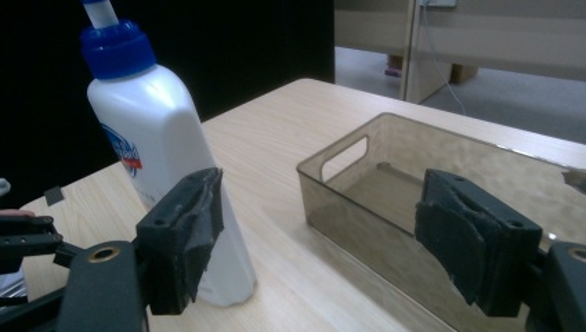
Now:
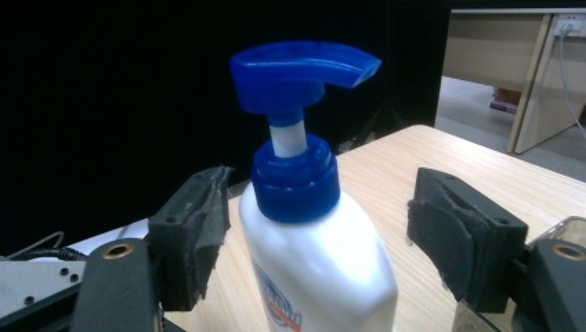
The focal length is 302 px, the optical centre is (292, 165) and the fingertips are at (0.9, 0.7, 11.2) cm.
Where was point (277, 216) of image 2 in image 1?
[104, 74]
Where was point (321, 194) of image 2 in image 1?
[132, 54]
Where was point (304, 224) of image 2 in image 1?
[126, 79]
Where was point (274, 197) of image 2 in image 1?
[95, 58]
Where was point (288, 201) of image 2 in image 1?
[104, 58]
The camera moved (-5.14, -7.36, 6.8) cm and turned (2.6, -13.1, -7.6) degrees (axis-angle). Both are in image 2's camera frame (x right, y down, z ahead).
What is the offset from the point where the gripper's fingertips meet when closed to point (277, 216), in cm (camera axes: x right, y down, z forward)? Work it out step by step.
In image 1: (104, 74)
Lens distortion: small
Corrected for the turn = (104, 74) rotated by (-2.6, 13.1, 7.6) degrees = (202, 80)
Disparity in y = 80 − 216 = -136 px
Pixels from centre = 80 − 165 = -85 px
Depth = (focal length × move down − pixels from centre × move ahead) ÷ disparity = (302 × (-7.36) − (-85) × 6.8) ÷ (-136) = (-2222.72 − (-578)) ÷ (-136) = -1644.72 ÷ (-136) = 12.1 cm
Right of the camera = (x − centre x) × depth ÷ focal length = (277 − 292) × 12.1 ÷ 302 = -0.6 cm
Down from the camera = (y − centre y) × depth ÷ focal length = (216 − 165) × 12.1 ÷ 302 = 2.0 cm
Offset = (right, down, depth) − fingertips = (-0.6, 2.0, 12.1) − (0.9, 0.7, 11.2) = (-1.5, 1.3, 0.9) cm
Between the fingers? maybe
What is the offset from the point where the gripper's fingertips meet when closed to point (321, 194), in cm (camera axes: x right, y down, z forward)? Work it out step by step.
In image 1: (132, 54)
Lens distortion: small
Corrected for the turn = (132, 54) rotated by (-2.6, 13.1, 7.6) degrees = (227, 64)
Disparity in y = 64 − 194 = -130 px
Pixels from centre = 64 − 165 = -101 px
Depth = (focal length × move down − pixels from centre × move ahead) ÷ disparity = (302 × (-7.36) − (-101) × 6.8) ÷ (-130) = (-2222.72 − (-686.8)) ÷ (-130) = -1535.92 ÷ (-130) = 11.8 cm
Right of the camera = (x − centre x) × depth ÷ focal length = (321 − 292) × 11.8 ÷ 302 = 1.1 cm
Down from the camera = (y − centre y) × depth ÷ focal length = (194 − 165) × 11.8 ÷ 302 = 1.1 cm
Offset = (right, down, depth) − fingertips = (1.1, 1.1, 11.8) − (0.9, 0.7, 11.2) = (0.2, 0.4, 0.6) cm
Between the fingers? yes
